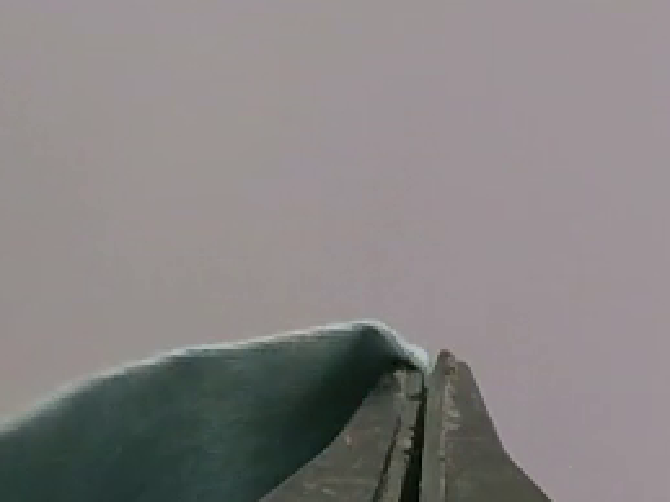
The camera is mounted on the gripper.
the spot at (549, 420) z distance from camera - 72.4 cm
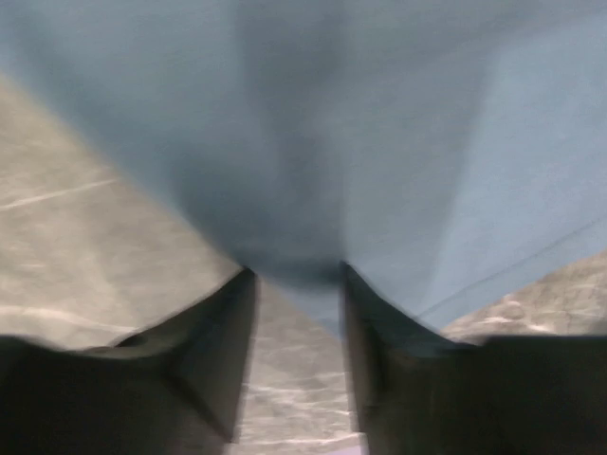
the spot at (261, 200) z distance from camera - 12.7 cm
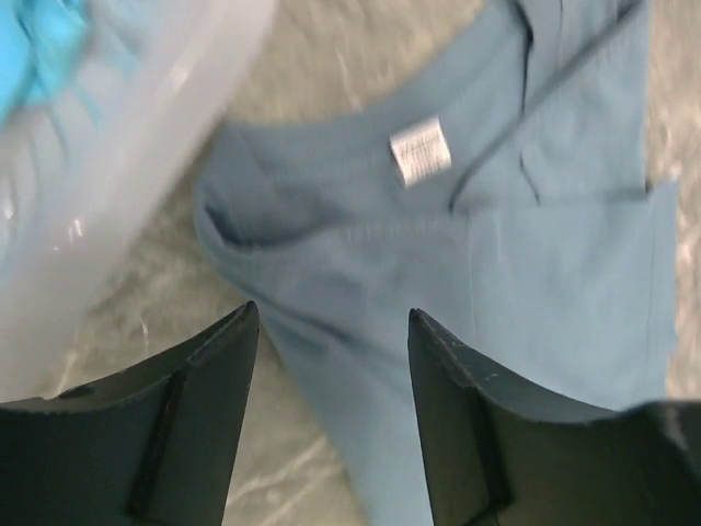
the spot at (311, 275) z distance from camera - 20.3 cm
